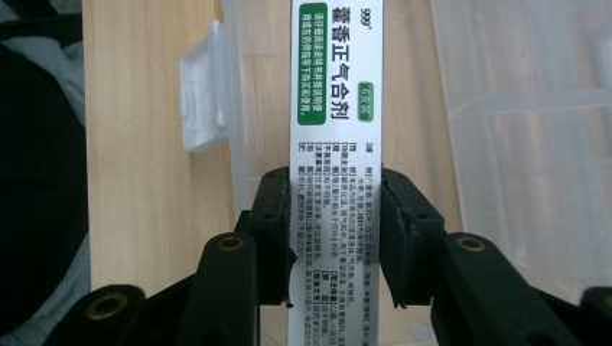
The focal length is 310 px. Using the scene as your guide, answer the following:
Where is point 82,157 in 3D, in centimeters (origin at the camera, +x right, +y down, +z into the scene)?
(-22.6, -1.6, 31.6)

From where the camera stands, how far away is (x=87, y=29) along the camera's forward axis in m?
0.27

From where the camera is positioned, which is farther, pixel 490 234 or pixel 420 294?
pixel 490 234

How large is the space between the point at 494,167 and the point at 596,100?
0.12 m

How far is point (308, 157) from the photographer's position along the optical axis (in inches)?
3.79

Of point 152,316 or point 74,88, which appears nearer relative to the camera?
point 152,316

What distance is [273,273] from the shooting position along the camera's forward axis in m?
0.08

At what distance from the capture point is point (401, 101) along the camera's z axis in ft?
0.90

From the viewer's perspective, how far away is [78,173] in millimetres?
313

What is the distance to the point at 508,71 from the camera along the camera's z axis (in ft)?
0.93

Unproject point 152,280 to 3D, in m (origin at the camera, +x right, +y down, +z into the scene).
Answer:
(-0.122, 0.085, 0.249)

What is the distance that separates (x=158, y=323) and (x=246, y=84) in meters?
0.24

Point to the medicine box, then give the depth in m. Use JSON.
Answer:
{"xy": [332, 144], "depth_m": 0.096}

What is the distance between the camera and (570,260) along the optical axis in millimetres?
266

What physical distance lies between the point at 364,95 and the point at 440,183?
0.20 metres

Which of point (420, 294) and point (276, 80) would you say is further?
point (276, 80)

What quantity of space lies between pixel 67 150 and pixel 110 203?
110 millimetres

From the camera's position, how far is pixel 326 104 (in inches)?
3.78
